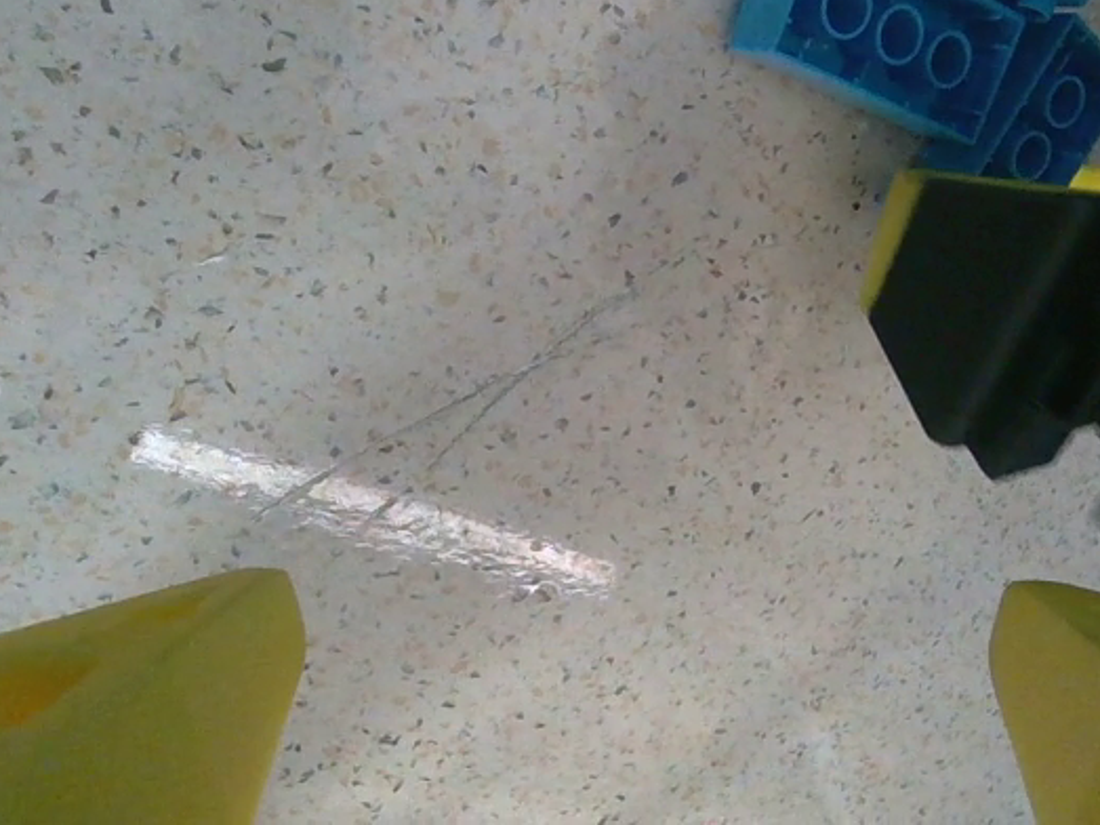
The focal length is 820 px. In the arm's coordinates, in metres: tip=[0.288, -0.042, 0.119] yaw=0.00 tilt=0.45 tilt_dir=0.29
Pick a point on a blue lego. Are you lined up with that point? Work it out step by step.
Blue lego: at (850, 13)
Where the gripper would land: (446, 318)
Gap right in the image ≈ 0.089 m
Gap up in the image ≈ 0.065 m
Image right, in the arm's axes = (cos(yaw), sin(yaw)) = (cos(0.00), sin(0.00)) = (1.000, 0.000)
Image up, in the arm's axes = (-sin(yaw), cos(yaw)) = (0.000, 1.000)
Move = gap right × image right + gap up × image up = 0.089 × (1.000, 0.000) + 0.065 × (0.000, 1.000) = (0.089, 0.065) m
New position = tip + move = (0.288, -0.042) + (0.089, 0.065) = (0.377, 0.023) m
Length of the move = √(0.089² + 0.065²) = 0.110 m
Lined up (within 0.02 m)? 0.110 ≥ 0.02, so no
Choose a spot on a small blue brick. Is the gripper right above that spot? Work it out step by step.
Small blue brick: at (1065, 87)
Where the gripper would land: (446, 318)
Gap right in the image ≈ 0.159 m
Gap up in the image ≈ 0.048 m
Image right, in the arm's axes = (cos(yaw), sin(yaw)) = (cos(0.00), sin(0.00)) = (1.000, 0.000)
Image up, in the arm's axes = (-sin(yaw), cos(yaw)) = (0.000, 1.000)
Move = gap right × image right + gap up × image up = 0.159 × (1.000, 0.000) + 0.048 × (0.000, 1.000) = (0.159, 0.048) m
New position = tip + move = (0.288, -0.042) + (0.159, 0.048) = (0.447, 0.006) m
Length of the move = √(0.159² + 0.048²) = 0.166 m
Lined up (within 0.02 m)? 0.166 ≥ 0.02, so no
